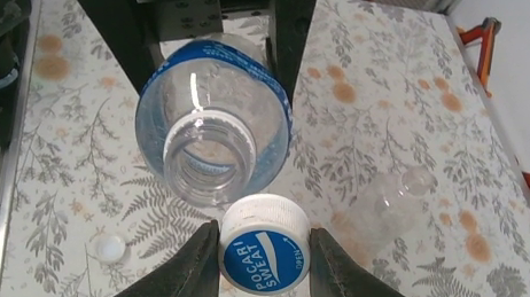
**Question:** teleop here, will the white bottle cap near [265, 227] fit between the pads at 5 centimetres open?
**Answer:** yes

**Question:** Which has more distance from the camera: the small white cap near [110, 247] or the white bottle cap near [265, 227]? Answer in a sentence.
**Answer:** The small white cap is further.

